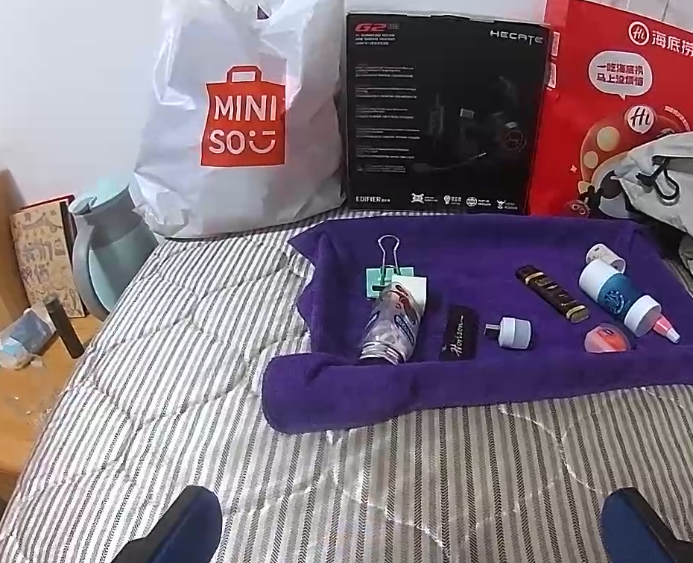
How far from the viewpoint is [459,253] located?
442 mm

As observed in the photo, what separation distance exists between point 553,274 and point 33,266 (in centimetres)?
82.5

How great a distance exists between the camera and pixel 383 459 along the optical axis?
0.879 ft

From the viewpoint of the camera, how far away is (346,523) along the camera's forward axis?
0.764ft

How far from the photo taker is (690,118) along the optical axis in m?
0.39

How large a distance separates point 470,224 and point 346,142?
0.554 feet

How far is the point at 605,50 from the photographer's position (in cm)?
37.2

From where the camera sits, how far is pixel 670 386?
288mm

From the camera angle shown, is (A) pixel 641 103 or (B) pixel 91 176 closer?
(A) pixel 641 103

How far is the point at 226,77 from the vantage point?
40.8 centimetres

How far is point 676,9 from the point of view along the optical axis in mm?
397

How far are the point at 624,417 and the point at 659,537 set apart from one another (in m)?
0.25

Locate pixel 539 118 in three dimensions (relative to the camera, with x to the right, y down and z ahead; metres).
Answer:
(0.201, -0.186, 0.449)

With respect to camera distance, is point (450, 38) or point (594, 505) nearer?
point (594, 505)

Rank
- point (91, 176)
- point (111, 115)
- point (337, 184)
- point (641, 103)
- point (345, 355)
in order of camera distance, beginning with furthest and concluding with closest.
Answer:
point (91, 176), point (111, 115), point (337, 184), point (641, 103), point (345, 355)

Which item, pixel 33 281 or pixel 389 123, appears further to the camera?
pixel 33 281

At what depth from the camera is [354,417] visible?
0.929ft

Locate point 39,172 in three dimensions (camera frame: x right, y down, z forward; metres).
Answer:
(-0.536, -0.211, 0.652)

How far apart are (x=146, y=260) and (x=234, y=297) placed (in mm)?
200

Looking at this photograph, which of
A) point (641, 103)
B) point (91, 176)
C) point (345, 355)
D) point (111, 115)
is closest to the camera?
point (345, 355)

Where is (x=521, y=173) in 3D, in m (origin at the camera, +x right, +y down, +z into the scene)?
(0.194, -0.130, 0.489)

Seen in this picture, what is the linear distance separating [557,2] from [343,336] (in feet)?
1.31

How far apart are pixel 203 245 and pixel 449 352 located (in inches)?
12.60
